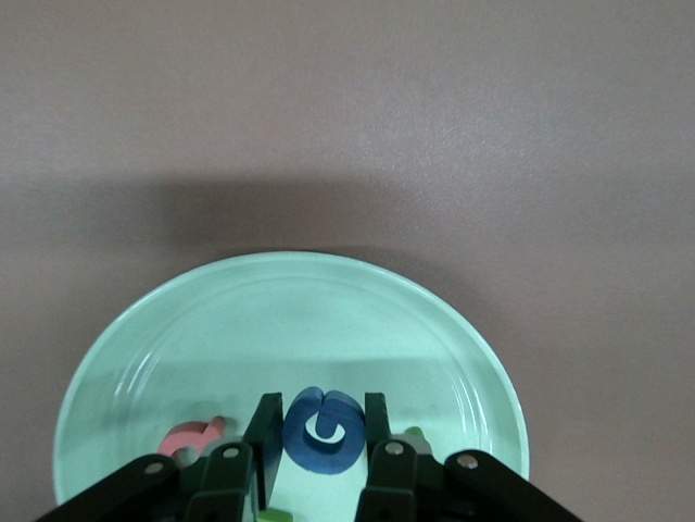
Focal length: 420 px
**how far away is the small chunky blue toy letter near (320,432) from the camera in this shot
A rough figure will do. Answer in a sentence.**
The small chunky blue toy letter near (320,432) appears at a camera distance of 144 mm.

**Can you tell how much farther the camera is from the spot at (25,375) than from the spot at (175,290)? A rough figure will do. Answer in a sentence.**
The front-to-back separation from the spot at (175,290) back to the spot at (25,375) is 33 mm.

**Distance of the spot at (382,370) from camera < 350 mm? Write 1 for yes and 0 for no.**
1

**At what distance from the camera does the spot at (65,382) appear? A rough figure will do. Answer in a sentence.**
From where the picture was taken, the spot at (65,382) is about 194 mm away.

**How far into the scene is the spot at (169,313), counting from the camera? A rough figure will do. Answer in a sentence.**
The spot at (169,313) is at a depth of 168 mm.

**Check: the spot at (455,396) nearer than 130 mm to camera? Write 1 for yes and 0 for no.**
0

**Tell me the distance from the viewpoint to the spot at (315,172). A rough figure will do. Answer in a sentence.**
The distance between the camera and the spot at (315,172) comes out to 178 mm.

